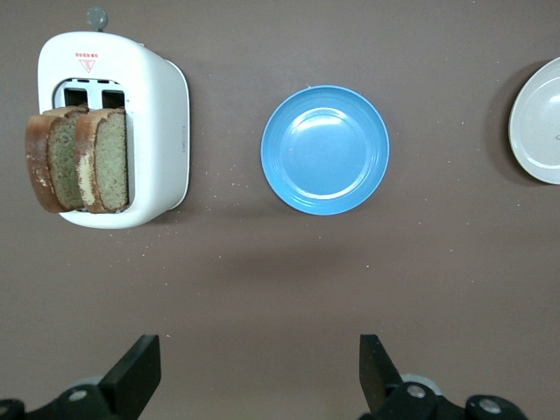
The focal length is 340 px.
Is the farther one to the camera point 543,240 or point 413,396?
point 543,240

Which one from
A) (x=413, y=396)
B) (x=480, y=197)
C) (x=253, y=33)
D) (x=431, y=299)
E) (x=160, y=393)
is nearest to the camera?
(x=413, y=396)

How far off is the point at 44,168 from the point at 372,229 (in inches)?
18.19

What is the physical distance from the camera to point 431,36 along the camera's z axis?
1.676 feet

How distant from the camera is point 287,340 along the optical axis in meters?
0.616

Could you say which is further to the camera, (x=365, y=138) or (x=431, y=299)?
(x=431, y=299)

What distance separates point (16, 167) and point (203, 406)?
536mm

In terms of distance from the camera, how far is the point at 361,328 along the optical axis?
61.2cm

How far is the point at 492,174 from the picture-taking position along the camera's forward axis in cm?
55.4

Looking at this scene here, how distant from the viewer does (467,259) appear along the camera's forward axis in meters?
0.585

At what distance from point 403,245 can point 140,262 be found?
0.453 metres

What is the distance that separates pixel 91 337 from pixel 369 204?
0.550m

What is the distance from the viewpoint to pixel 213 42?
20.20 inches

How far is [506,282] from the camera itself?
594 millimetres

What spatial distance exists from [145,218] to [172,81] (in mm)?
182

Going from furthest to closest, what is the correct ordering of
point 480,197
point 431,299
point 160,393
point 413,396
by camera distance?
point 160,393 → point 431,299 → point 480,197 → point 413,396

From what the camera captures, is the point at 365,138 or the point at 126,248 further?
the point at 126,248

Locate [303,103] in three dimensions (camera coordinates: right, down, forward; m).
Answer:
(0.036, -0.162, 0.521)

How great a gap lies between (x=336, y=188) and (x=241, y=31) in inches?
11.03

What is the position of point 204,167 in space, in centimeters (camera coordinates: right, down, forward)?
(-12.2, -6.8, 55.2)

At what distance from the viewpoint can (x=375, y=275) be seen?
59.1 cm

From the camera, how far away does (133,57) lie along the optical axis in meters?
0.370

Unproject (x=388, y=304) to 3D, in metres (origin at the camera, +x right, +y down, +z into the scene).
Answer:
(0.194, 0.169, 0.602)
